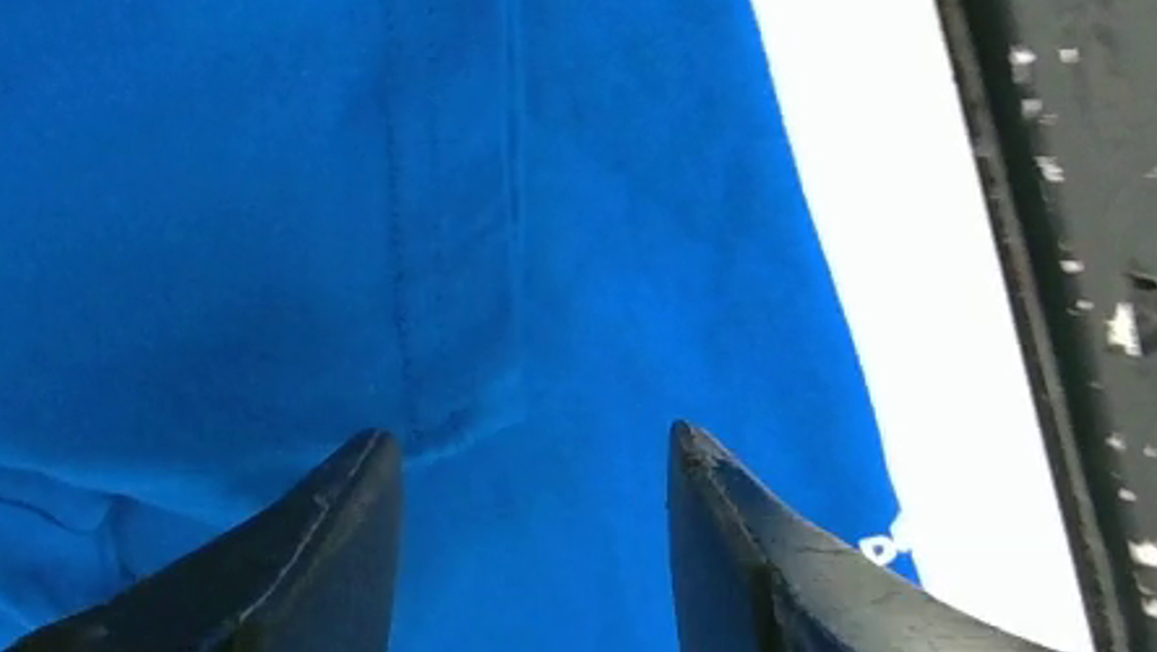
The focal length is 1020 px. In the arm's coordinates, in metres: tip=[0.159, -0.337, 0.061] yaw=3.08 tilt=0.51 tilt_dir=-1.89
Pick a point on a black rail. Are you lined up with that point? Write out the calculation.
Black rail: at (1137, 92)
Going straight down, the gripper lands at: (502, 349)
Error right in the picture ≈ 0.125 m
Error up in the picture ≈ 0.042 m
Picture right, in the arm's axes = (cos(yaw), sin(yaw)) = (cos(3.08), sin(3.08)) = (-0.998, 0.062)
Picture up, in the arm's axes = (-sin(yaw), cos(yaw)) = (-0.062, -0.998)
Move = error right × picture right + error up × picture up = 0.125 × (-0.998, 0.062) + 0.042 × (-0.062, -0.998) = (-0.127, -0.034) m
Goal = tip + move = (0.159, -0.337) + (-0.127, -0.034) = (0.032, -0.371) m
Length of the move = √((-0.127)² + (-0.034)²) = 0.131 m
Lined up (within 0.02 m)? 0.131 ≥ 0.02, so no
